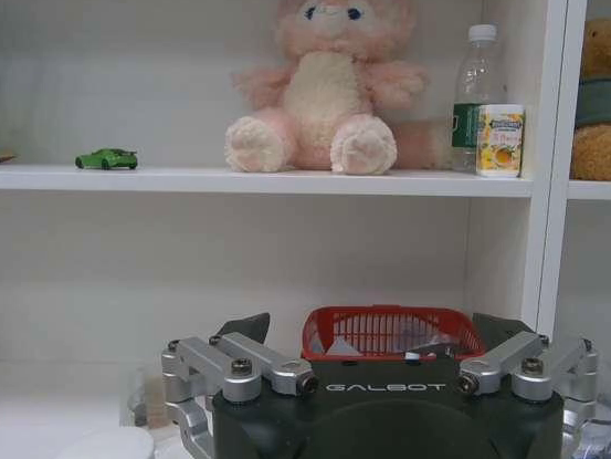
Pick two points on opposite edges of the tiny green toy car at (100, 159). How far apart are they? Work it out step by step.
Physical size ≈ 7.7 cm
Endpoints: (75, 159), (136, 159)
Apparent size = 136 − 75 = 61 px
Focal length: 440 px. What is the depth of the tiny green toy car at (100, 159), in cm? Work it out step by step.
Distance = focal length × physical size ÷ apparent size = 440 × 7.7 ÷ 61 = 55.5 cm
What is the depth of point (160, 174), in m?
0.467
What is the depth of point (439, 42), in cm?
65.7
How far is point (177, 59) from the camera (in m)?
0.667
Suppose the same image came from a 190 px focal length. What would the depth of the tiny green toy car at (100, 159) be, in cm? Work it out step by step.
Distance = focal length × physical size ÷ apparent size = 190 × 7.7 ÷ 61 = 24.0 cm
